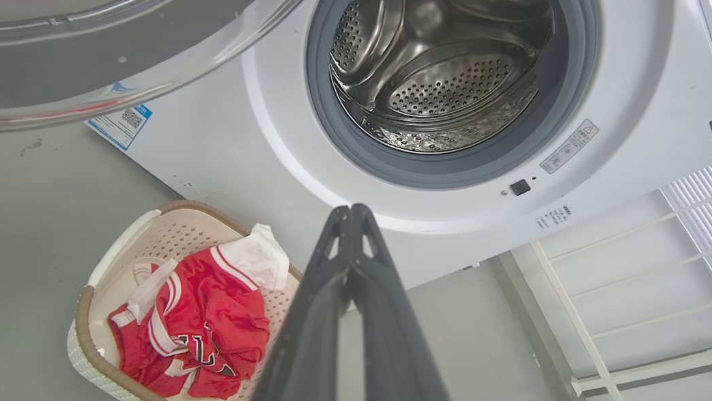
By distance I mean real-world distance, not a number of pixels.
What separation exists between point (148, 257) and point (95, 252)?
7.1 cm

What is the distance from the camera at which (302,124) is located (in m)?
0.48

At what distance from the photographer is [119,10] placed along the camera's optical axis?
0.24 m

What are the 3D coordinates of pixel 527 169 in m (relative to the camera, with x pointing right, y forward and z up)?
(0.242, 0.473, 0.044)

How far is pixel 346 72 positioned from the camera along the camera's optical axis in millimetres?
799

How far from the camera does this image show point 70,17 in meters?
0.22

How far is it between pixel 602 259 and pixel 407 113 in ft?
4.51

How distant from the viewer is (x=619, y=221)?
151.8 centimetres

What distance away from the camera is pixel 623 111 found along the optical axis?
0.40 m

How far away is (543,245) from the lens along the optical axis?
1.75 metres

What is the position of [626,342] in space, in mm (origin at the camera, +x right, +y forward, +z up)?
(1194, 1445, -629)

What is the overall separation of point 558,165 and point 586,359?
62.98 inches

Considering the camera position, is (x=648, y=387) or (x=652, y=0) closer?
(x=652, y=0)

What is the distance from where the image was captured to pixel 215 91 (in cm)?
44.9

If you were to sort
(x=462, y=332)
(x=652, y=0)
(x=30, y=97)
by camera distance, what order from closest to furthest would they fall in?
(x=30, y=97), (x=652, y=0), (x=462, y=332)

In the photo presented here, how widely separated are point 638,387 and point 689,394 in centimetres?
17.5

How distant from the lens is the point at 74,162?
512 millimetres

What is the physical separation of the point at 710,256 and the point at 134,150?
194.0cm

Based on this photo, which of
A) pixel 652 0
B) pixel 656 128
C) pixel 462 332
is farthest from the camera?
pixel 462 332

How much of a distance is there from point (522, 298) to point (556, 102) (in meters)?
1.63

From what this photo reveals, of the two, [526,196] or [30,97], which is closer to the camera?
[30,97]

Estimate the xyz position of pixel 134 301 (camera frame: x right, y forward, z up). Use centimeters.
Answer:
(-29.9, 44.9, -13.7)

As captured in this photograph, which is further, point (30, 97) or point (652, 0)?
point (652, 0)
